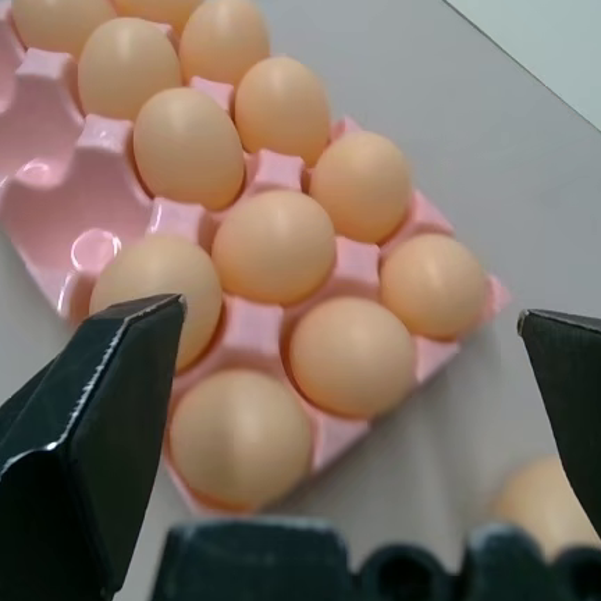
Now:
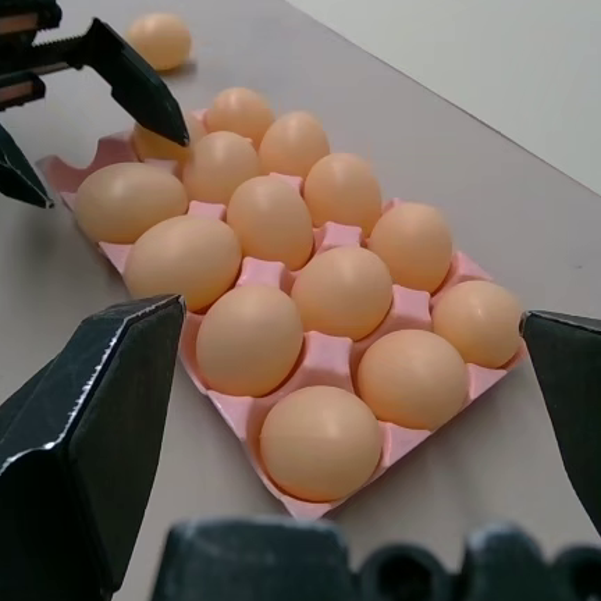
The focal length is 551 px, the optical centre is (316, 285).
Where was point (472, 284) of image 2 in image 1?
[429, 239]
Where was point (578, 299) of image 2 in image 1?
[540, 246]
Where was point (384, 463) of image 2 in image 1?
[315, 463]
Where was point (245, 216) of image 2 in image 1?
[156, 140]
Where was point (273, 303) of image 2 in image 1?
[186, 268]
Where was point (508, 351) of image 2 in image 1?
[465, 319]
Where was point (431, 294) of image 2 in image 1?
[382, 244]
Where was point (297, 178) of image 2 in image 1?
[226, 87]
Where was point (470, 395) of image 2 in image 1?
[417, 377]
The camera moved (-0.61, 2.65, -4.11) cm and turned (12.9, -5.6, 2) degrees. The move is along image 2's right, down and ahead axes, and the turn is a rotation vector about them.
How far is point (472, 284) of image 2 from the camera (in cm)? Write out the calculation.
Match in image 1: (429, 239)
Lens distortion: small
Corrected for the turn = (429, 239) rotated by (-12.9, 5.6, -2) degrees = (488, 359)
Disparity in y = 359 - 284 = 75 px
Pixels from centre = 359 - 285 = 74 px
Depth = (focal length · move down - pixels from centre · move ahead) / disparity = (551 · 2.65 - 74 · (-4.11)) / 75 = (1460.15 - (-304.14)) / 75 = 1764.29 / 75 = 23.5 cm
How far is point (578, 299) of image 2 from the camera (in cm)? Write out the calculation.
Match in image 1: (540, 246)
Lens distortion: small
Corrected for the turn = (540, 246) rotated by (-12.9, 5.6, -2) degrees = (608, 363)
Disparity in y = 363 - 299 = 64 px
Pixels from centre = 363 - 285 = 78 px
Depth = (focal length · move down - pixels from centre · move ahead) / disparity = (551 · 2.65 - 78 · (-4.11)) / 64 = (1460.15 - (-320.58)) / 64 = 1780.73 / 64 = 27.8 cm
